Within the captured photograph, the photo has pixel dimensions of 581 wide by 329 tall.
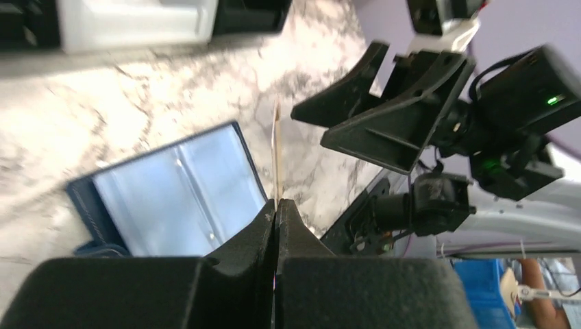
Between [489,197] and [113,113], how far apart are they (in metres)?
0.464

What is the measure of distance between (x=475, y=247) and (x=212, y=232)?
2.307 feet

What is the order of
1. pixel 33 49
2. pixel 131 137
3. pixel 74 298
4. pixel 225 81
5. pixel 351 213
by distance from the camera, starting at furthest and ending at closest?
pixel 351 213
pixel 225 81
pixel 131 137
pixel 33 49
pixel 74 298

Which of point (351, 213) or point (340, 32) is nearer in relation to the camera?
point (351, 213)

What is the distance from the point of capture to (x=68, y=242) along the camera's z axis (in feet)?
0.606

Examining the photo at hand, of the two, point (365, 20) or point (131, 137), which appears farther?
point (365, 20)

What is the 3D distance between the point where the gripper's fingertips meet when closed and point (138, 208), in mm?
119

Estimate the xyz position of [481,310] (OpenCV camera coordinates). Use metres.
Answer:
(0.480, 0.361, 0.748)

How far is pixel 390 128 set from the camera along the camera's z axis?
0.236 m

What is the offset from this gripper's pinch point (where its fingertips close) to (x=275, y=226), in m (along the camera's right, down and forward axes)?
(0.001, 0.002, -0.043)

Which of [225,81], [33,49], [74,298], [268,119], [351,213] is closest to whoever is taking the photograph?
[74,298]

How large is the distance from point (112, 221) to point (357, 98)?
241 mm

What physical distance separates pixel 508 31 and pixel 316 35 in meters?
0.386

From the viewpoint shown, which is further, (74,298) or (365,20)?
(365,20)

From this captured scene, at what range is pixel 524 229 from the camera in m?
0.415

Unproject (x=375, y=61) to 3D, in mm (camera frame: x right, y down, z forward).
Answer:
(83, -108, 299)

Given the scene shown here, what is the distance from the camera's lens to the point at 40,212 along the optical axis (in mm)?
177

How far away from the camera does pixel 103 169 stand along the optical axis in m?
0.205

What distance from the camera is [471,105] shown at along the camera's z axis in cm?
28.1

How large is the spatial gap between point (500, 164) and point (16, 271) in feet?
1.310

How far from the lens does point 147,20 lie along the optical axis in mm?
214

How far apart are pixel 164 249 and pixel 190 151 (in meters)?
0.085

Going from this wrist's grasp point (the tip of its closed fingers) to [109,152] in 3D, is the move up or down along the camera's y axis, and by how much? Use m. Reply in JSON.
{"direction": "up", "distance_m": 0.030}

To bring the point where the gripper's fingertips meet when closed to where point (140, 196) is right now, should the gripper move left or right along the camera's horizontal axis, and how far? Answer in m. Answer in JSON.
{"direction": "left", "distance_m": 0.102}

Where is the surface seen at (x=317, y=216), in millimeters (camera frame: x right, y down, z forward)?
(32, 64, 397)

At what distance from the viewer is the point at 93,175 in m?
0.198

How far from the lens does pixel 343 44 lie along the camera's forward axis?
577 millimetres
